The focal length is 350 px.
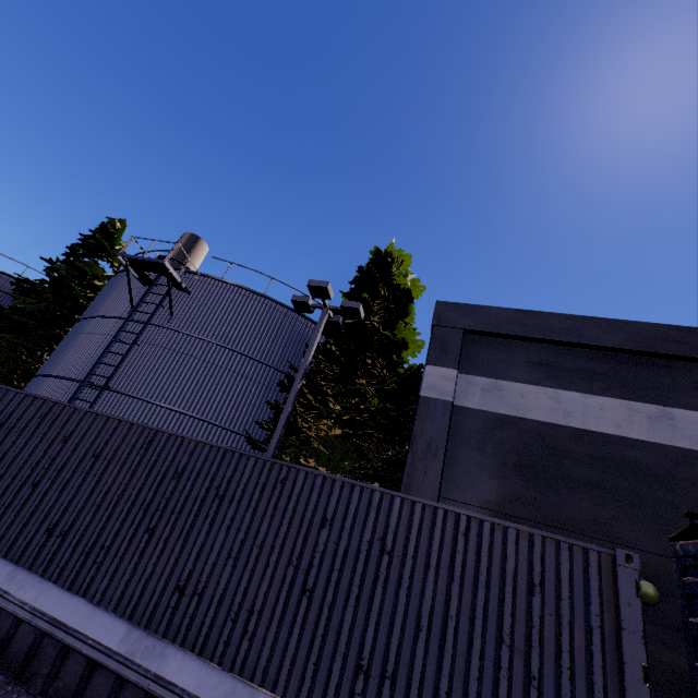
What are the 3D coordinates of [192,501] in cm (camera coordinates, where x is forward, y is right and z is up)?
(518, -232, -226)

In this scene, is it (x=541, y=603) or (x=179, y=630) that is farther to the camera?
(x=179, y=630)

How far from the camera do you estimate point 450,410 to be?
9.69 meters

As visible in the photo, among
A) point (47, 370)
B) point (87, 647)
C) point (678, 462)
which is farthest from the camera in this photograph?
point (47, 370)

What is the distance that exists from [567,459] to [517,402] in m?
1.77

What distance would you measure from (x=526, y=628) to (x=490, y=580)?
1.67ft

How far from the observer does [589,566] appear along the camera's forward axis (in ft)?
12.8

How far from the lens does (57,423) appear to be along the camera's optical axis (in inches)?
253

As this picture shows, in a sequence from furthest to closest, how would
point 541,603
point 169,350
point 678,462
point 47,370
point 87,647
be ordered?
point 47,370
point 169,350
point 678,462
point 87,647
point 541,603

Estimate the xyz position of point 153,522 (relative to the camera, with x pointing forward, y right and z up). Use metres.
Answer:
(5.09, -2.86, -2.54)

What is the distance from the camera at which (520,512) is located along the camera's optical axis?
8.32 metres

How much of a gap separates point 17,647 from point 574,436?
36.5ft

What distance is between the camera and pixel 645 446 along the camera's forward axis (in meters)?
8.55

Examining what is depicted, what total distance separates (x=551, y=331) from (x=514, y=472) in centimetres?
435

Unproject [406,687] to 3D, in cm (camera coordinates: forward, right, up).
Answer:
(368, 60, -357)

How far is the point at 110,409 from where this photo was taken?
13.1 metres

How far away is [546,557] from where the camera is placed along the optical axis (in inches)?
158

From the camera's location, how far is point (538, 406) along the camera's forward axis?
952cm

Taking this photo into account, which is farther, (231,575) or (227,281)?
(227,281)

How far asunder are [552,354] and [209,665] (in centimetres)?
1035

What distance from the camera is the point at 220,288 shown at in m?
16.0

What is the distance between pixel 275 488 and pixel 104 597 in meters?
2.65

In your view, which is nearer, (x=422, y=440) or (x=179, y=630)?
(x=179, y=630)
